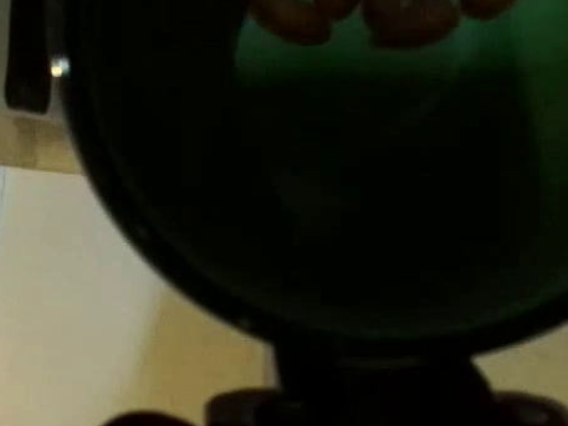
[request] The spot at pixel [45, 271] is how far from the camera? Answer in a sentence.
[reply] The spot at pixel [45, 271] appears at a camera distance of 95.2 cm.
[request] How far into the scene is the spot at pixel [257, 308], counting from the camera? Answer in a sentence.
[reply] The camera is separated from the spot at pixel [257, 308] by 13.4 cm.
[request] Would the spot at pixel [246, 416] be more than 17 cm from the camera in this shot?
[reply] Nope
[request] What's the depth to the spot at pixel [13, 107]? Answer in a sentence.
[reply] From the lens, the spot at pixel [13, 107] is about 31.1 cm away.
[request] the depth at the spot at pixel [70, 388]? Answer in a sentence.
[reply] The photo places the spot at pixel [70, 388] at a depth of 92.9 cm.
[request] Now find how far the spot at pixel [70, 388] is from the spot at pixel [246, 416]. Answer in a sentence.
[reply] In the real scene, the spot at pixel [246, 416] and the spot at pixel [70, 388] are separated by 84.3 cm, point to point.
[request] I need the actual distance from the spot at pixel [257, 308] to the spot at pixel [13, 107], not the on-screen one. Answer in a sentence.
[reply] Taking depth into account, the spot at pixel [257, 308] and the spot at pixel [13, 107] are 20.4 cm apart.
